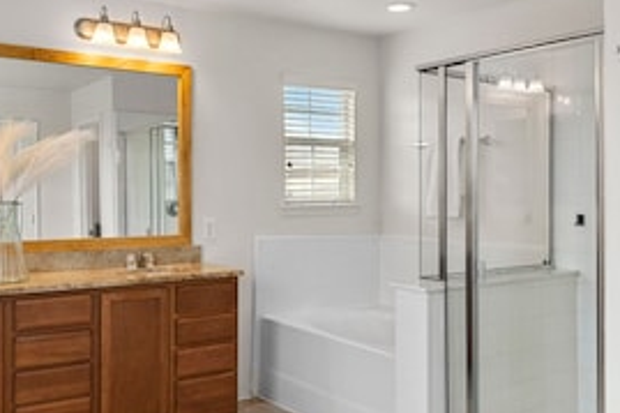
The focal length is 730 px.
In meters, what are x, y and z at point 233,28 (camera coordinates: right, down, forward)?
(-0.46, -1.10, 4.54)

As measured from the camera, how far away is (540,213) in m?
3.18

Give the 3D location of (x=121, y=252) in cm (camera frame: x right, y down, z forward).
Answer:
(-104, 25, 415)

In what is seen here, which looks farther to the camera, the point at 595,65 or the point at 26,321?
the point at 26,321

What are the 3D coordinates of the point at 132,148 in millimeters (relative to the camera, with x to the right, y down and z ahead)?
(-993, -328, 4190)

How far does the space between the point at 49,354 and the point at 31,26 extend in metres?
1.69

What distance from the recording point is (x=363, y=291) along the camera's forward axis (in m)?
5.10

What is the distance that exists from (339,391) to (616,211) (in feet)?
6.95

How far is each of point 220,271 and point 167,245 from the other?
457mm

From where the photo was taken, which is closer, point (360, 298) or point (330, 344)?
point (330, 344)

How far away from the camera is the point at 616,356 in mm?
2375

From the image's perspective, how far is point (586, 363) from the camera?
2.97m

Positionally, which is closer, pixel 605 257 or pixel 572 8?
pixel 605 257

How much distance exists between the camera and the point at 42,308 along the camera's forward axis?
345cm

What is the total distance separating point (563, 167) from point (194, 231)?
2.23 meters

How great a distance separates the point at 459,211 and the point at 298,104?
1.89m

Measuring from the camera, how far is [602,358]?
2.59 meters

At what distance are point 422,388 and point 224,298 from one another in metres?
1.27

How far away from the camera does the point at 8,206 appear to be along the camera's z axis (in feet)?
11.9

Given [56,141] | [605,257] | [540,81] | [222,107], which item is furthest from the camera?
[222,107]

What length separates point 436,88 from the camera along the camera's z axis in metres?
3.38

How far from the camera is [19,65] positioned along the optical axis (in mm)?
3859

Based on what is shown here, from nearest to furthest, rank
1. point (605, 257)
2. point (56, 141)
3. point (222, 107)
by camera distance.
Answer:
1. point (605, 257)
2. point (56, 141)
3. point (222, 107)
